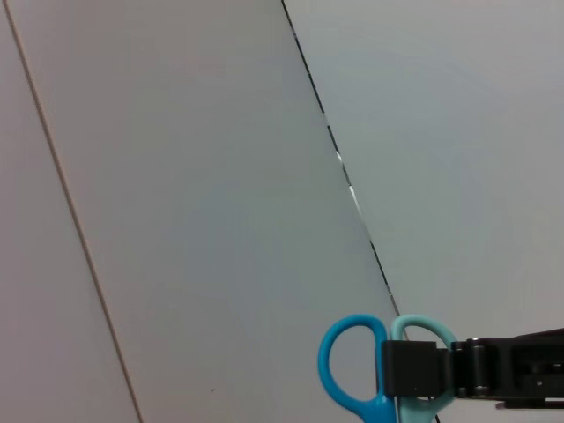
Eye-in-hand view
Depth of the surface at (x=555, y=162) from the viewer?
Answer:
around 60.1 cm
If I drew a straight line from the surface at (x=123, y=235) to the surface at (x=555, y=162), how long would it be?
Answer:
around 46.8 cm
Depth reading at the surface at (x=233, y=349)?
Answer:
around 53.3 cm
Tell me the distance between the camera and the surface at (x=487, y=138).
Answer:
around 64.0 cm
